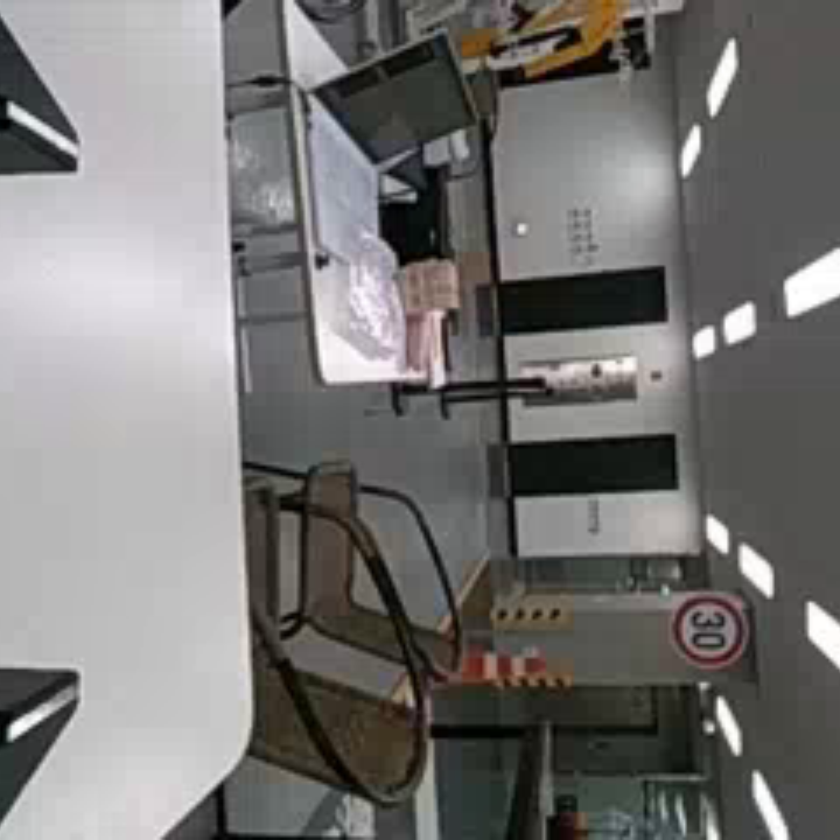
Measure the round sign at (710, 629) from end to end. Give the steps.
True size ~ 47.1 cm
Edge pixels: (710, 593), (710, 670)
Size in pixels = 670 - 593 = 77 px
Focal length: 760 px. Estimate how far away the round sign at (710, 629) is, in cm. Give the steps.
Depth = focal length * true size / size in pixels = 760 * 47.1 / 77 = 464.9 cm
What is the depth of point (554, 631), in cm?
786.5
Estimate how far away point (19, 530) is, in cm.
38.2
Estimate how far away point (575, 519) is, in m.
9.134
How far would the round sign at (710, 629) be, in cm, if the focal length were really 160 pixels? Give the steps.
Depth = focal length * true size / size in pixels = 160 * 47.1 / 77 = 97.9 cm
